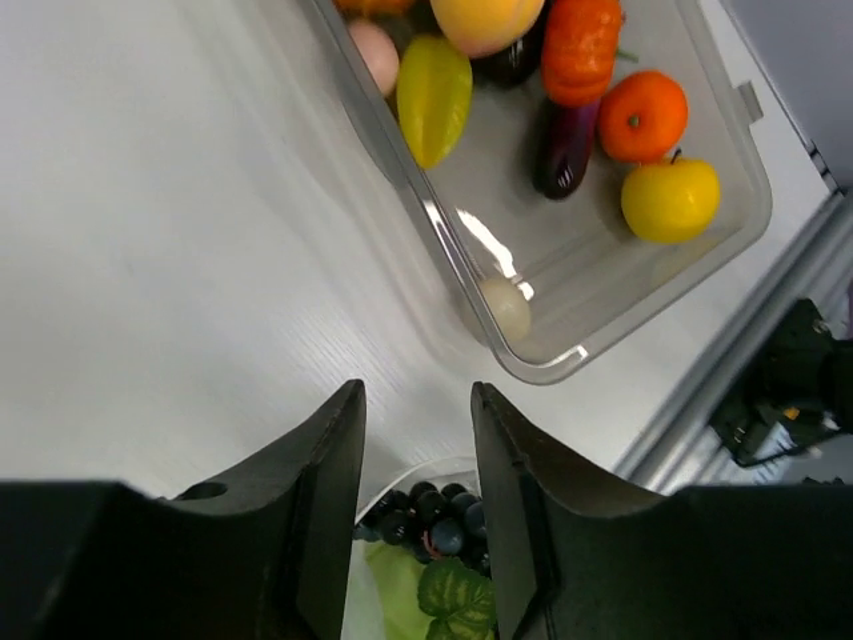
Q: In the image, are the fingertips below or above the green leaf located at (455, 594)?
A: above
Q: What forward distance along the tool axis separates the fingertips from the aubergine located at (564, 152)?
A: about 30.2 centimetres
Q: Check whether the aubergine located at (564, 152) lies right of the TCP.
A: yes
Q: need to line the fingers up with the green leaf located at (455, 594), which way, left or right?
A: right
